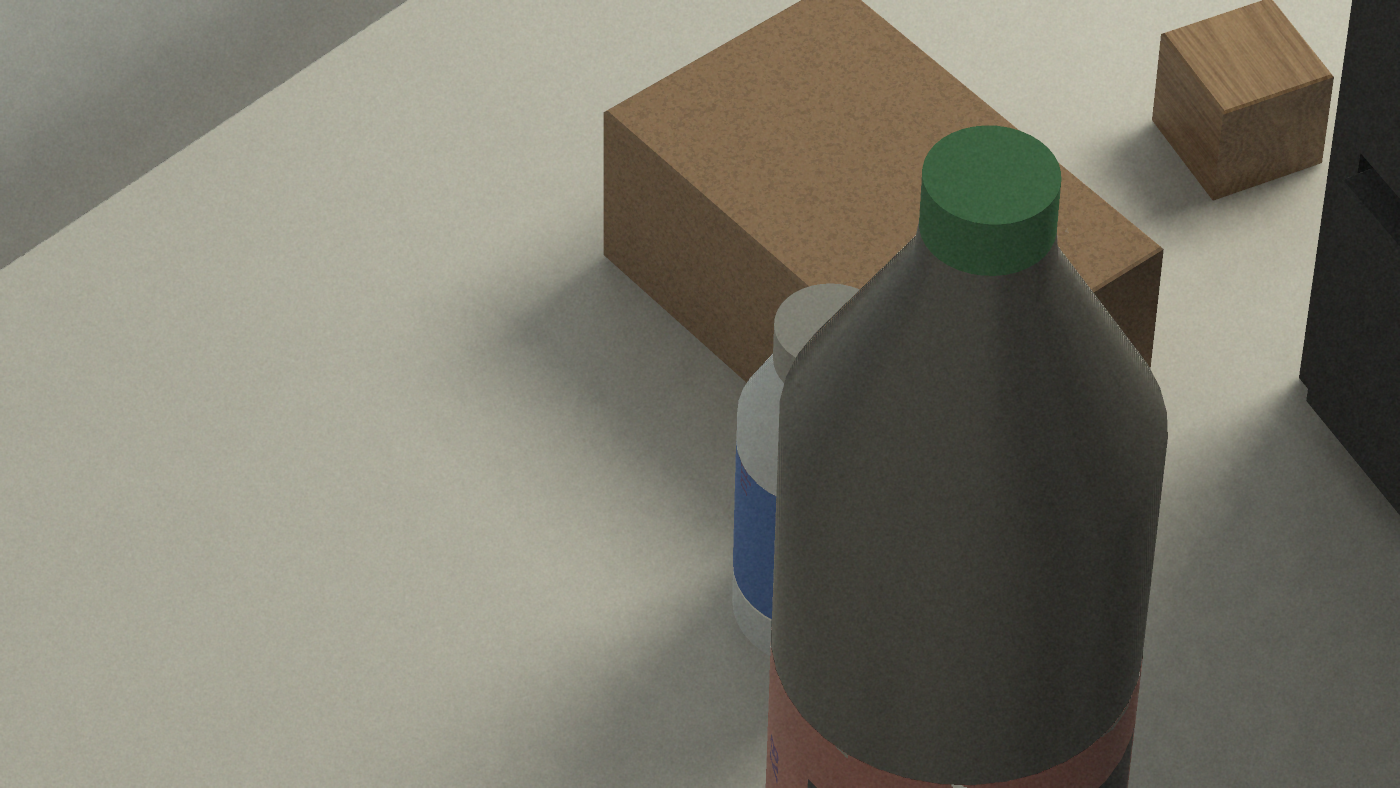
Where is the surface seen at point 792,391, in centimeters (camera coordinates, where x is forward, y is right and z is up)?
(121.0, 2.1, 0.1)

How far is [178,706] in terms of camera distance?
1.452m

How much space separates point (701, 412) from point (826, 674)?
30.2cm

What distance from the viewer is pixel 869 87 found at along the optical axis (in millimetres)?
1531

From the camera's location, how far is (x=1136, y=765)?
1.442m

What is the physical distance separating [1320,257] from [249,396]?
0.305m

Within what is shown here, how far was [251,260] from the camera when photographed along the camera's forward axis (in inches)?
61.60

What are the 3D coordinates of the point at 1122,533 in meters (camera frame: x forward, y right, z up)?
(1.197, 0.094, -0.031)

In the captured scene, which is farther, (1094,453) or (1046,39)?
(1046,39)

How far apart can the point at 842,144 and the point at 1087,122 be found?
12.0 centimetres

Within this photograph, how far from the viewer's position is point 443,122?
160.4 centimetres

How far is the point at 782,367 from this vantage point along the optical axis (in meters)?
1.398

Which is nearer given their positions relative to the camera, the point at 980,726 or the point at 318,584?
the point at 980,726

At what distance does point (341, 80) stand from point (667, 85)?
131 mm

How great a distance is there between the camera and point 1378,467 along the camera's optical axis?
1486 millimetres

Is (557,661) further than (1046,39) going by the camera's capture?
No

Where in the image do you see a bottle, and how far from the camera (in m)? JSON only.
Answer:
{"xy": [965, 506], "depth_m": 1.178}

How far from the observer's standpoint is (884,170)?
4.948 ft
